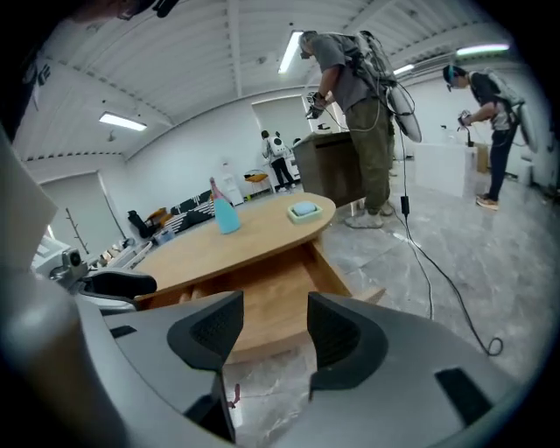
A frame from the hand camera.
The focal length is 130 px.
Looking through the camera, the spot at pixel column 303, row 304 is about twenty-six centimetres away.
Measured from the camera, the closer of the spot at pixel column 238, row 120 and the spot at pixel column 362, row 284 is the spot at pixel column 362, row 284.
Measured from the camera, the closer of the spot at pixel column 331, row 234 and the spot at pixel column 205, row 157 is the spot at pixel column 331, row 234.
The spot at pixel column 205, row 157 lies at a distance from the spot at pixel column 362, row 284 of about three hundred ninety-four centimetres.
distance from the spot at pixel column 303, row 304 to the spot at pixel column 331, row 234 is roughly eighty-three centimetres
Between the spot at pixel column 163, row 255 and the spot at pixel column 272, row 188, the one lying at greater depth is the spot at pixel column 272, row 188.
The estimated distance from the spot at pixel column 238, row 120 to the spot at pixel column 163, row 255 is three hundred seventy-five centimetres.
